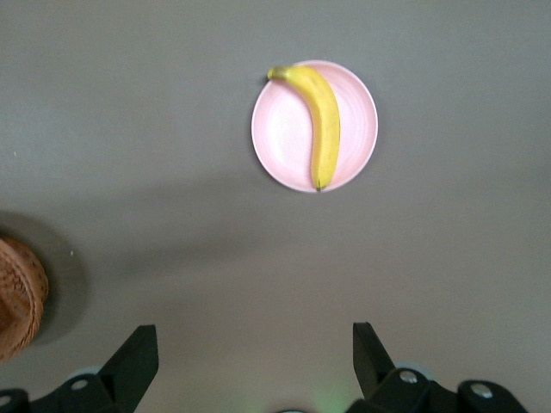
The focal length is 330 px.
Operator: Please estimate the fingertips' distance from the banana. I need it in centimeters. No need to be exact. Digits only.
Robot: 39
